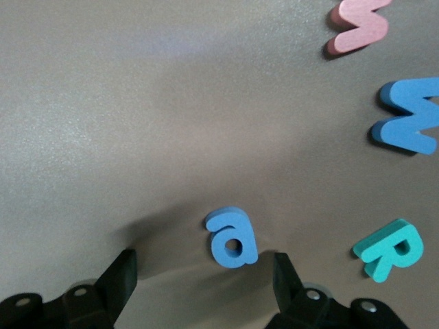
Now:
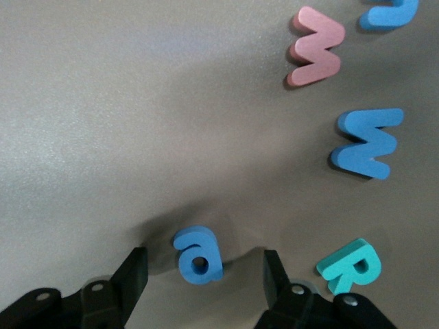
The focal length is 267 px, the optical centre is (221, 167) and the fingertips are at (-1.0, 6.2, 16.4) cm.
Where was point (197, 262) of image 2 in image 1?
[230, 244]
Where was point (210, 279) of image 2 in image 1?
[245, 263]
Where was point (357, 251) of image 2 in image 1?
[397, 232]
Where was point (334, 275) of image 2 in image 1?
[373, 257]
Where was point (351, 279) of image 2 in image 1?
[391, 262]
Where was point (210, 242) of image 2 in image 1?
[245, 223]
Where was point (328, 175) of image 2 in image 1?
[368, 151]
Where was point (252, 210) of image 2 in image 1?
[287, 189]
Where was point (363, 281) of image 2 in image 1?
[403, 263]
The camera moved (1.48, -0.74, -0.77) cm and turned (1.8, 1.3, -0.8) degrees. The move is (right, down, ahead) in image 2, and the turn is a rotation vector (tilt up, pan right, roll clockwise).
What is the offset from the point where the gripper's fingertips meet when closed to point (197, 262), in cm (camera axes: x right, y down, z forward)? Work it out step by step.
Match in image 1: (230, 244)
Lens distortion: small
Corrected for the turn = (230, 244) rotated by (-1.8, -1.3, 0.8) degrees = (223, 253)
Parallax in x = 223 - 197 = 26 px
Pixels from centre = 223 - 221 = 2 px
Depth = (focal length * move right - pixels from centre * move ahead) / parallax = (267 * 1.48 - 2 * (-0.77)) / 26 = (395.16 - (-1.54)) / 26 = 396.7 / 26 = 15.3 cm
Right of the camera = (x - centre x) * depth / focal length = (197 - 221) * 15.3 / 267 = -1.4 cm
Down from the camera = (y - centre y) * depth / focal length = (262 - 167) * 15.3 / 267 = 5.4 cm
From the fingertips = (right, down, depth) - fingertips = (-1.4, 5.4, 15.3) - (-1.0, 6.2, 16.4) = (-0.4, -0.8, -1.1) cm
Between the fingers? yes
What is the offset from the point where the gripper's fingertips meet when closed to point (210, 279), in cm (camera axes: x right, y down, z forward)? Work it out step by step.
Match in image 1: (245, 263)
Lens distortion: small
Corrected for the turn = (245, 263) rotated by (-1.8, -1.3, 0.8) degrees = (238, 273)
Parallax in x = 238 - 210 = 28 px
Pixels from centre = 238 - 221 = 17 px
Depth = (focal length * move right - pixels from centre * move ahead) / parallax = (267 * 1.48 - 17 * (-0.77)) / 28 = (395.16 - (-13.09)) / 28 = 408.25 / 28 = 14.6 cm
Right of the camera = (x - centre x) * depth / focal length = (210 - 221) * 14.6 / 267 = -0.6 cm
Down from the camera = (y - centre y) * depth / focal length = (279 - 167) * 14.6 / 267 = 6.1 cm
From the fingertips = (right, down, depth) - fingertips = (-0.6, 6.1, 14.6) - (-1.0, 6.2, 16.4) = (0.4, -0.1, -1.8) cm
Between the fingers? yes
